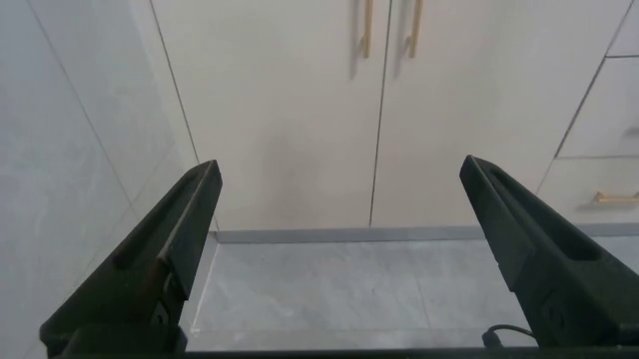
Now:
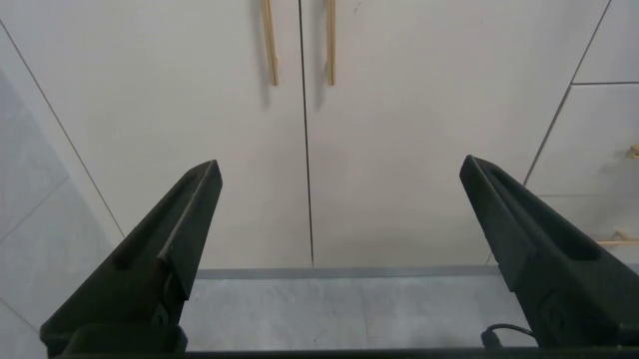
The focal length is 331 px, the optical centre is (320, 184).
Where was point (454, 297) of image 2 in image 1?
[492, 256]
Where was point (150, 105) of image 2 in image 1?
[257, 75]
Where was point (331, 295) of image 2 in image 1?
[382, 256]
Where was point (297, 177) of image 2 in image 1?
[369, 140]
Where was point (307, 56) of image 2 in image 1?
[394, 33]
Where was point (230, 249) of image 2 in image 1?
[300, 210]
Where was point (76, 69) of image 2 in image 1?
[203, 44]
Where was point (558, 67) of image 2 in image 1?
[597, 42]
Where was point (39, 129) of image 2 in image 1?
[159, 96]
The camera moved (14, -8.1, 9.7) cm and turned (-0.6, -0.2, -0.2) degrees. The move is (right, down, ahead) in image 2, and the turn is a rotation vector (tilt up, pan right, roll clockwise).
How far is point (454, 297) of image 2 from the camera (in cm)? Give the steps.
Match in image 1: (492, 256)
Lens distortion: small
With the camera's turn undone = (492, 256) rotated by (0.6, 0.2, 0.2) degrees = (493, 253)
Parallax in y = 253 - 297 = -44 px
Pixels from centre = 253 - 184 = 69 px
Depth = (focal length · move down - pixels from centre · move ahead) / parallax = (331 · (-8.1) - 69 · 9.7) / (-44) = (-2681.1 - 669.3) / (-44) = -3350.4 / (-44) = 76.1 cm
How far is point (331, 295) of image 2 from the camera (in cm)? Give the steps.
Match in image 1: (382, 256)
Lens distortion: small
With the camera's turn undone = (382, 256) rotated by (0.6, 0.2, 0.2) degrees = (383, 253)
Parallax in x = 383 - 331 = 52 px
Pixels from centre = 383 - 320 = 63 px
Depth = (focal length · move right - pixels from centre · move ahead) / parallax = (331 · 14 - 63 · 9.7) / 52 = (4634 - 611.1) / 52 = 4022.9 / 52 = 77.4 cm
